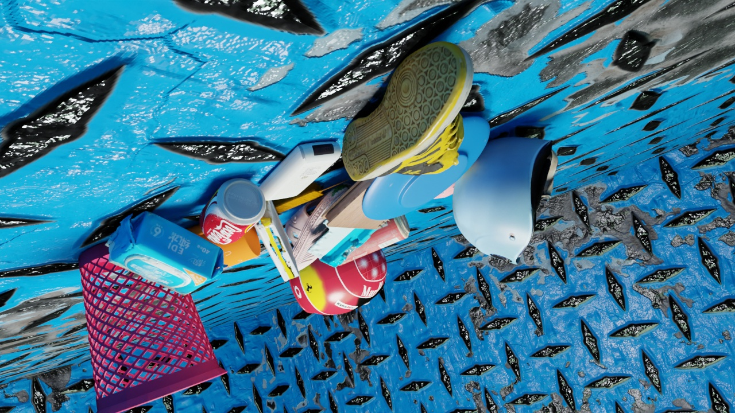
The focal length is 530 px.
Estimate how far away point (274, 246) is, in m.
0.797
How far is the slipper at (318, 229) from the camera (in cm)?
92.2
